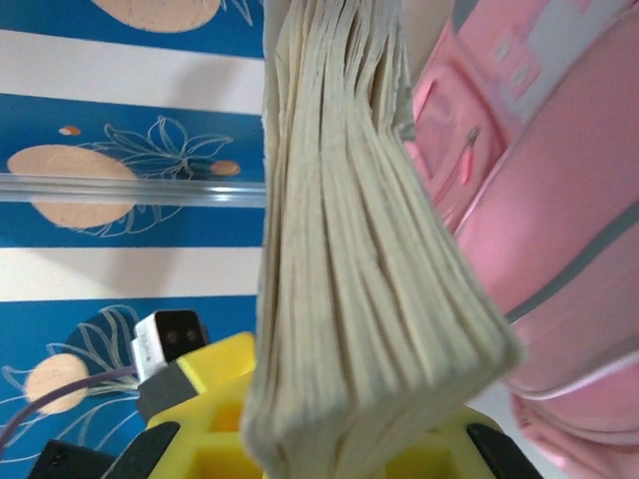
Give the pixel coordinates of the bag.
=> (559, 200)
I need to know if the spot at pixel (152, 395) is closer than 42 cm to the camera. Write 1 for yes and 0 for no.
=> 1
